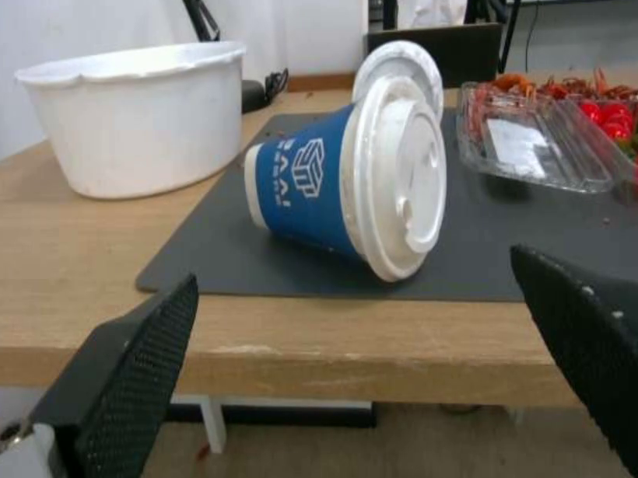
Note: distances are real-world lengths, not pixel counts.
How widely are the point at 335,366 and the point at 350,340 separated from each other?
0.046 ft

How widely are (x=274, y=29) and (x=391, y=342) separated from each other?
691mm

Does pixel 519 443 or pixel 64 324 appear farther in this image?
pixel 519 443

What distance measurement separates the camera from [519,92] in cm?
47.3

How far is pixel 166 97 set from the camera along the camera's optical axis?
0.344 meters

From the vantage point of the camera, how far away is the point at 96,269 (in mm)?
281

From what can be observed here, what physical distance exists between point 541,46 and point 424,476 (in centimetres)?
238.1

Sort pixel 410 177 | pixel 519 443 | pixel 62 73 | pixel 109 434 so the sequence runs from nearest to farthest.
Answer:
pixel 109 434 → pixel 410 177 → pixel 62 73 → pixel 519 443

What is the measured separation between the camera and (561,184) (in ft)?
0.897

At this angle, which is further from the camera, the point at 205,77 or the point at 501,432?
the point at 501,432

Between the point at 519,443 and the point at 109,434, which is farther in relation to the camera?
the point at 519,443

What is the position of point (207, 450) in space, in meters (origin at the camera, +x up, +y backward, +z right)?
(-0.468, -1.112, -0.329)

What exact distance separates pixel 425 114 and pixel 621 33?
3.022 m

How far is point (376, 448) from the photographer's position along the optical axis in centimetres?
106.7

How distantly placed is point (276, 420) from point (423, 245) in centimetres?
103.9

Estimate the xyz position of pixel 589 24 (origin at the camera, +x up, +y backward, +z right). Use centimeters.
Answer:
(103.4, -239.8, 173.5)

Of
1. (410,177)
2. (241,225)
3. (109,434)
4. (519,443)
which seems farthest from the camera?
(519,443)

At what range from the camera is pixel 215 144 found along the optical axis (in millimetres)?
402

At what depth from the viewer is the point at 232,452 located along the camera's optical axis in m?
1.099

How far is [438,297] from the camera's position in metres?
0.223

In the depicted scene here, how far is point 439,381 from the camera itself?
0.188 m

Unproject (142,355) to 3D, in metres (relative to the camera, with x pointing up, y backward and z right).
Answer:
(-0.020, -0.085, -0.040)

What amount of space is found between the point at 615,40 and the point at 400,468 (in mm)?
2620
